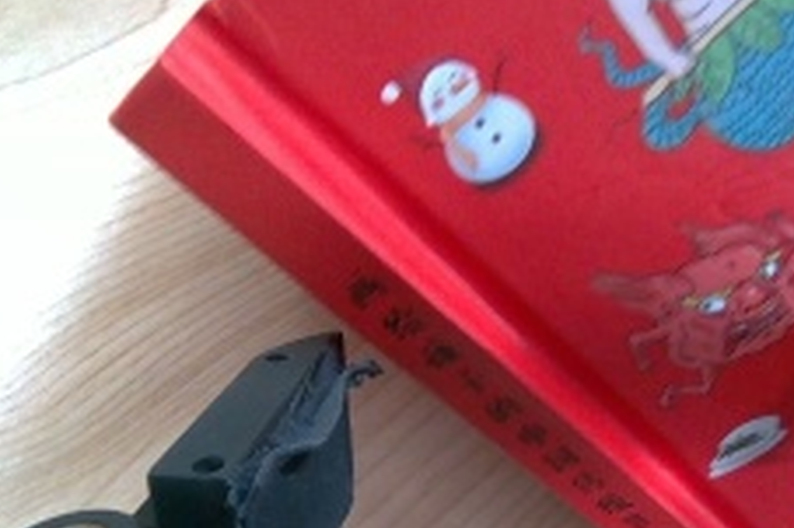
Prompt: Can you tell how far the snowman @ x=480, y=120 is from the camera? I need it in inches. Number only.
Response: 3.4

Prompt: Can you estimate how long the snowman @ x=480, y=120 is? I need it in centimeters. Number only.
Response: 1.4

